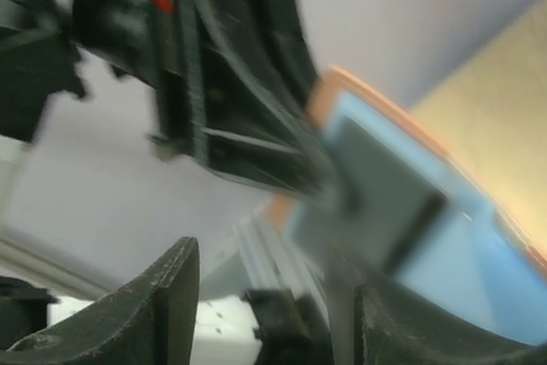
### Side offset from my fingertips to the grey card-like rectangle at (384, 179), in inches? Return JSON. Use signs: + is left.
{"left_in": -1.9}

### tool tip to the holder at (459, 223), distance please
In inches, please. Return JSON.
{"result_in": 3.1}

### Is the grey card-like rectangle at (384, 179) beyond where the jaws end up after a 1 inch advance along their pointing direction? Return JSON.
{"result": true}

